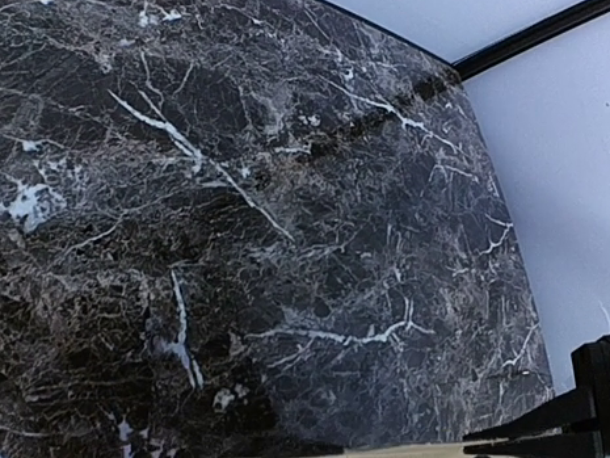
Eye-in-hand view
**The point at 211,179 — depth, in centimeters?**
30.5 cm

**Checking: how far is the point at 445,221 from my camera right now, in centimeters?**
52.7 cm

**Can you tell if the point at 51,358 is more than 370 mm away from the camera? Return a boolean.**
False

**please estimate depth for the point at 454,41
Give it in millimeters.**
719 mm

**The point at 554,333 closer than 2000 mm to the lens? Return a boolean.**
True

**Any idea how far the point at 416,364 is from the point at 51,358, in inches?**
12.4 in

